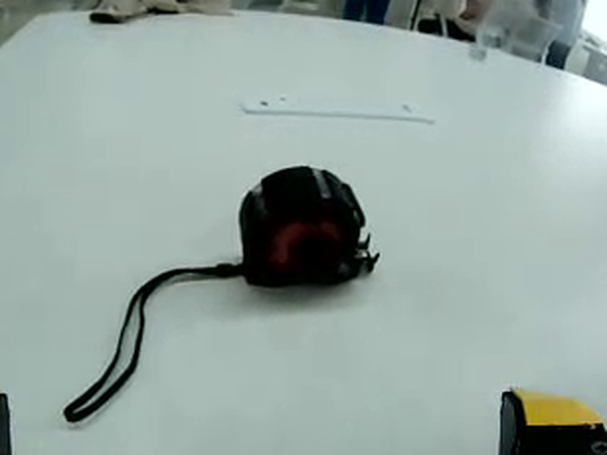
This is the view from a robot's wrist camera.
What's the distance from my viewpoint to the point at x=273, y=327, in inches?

Around 11.3 in

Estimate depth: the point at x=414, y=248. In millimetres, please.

Around 377 mm

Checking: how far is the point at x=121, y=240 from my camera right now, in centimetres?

Around 31.8 cm

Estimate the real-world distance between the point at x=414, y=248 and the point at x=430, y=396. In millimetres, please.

Around 151 mm

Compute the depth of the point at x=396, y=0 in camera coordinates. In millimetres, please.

Around 3372 mm

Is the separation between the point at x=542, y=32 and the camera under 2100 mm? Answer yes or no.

No

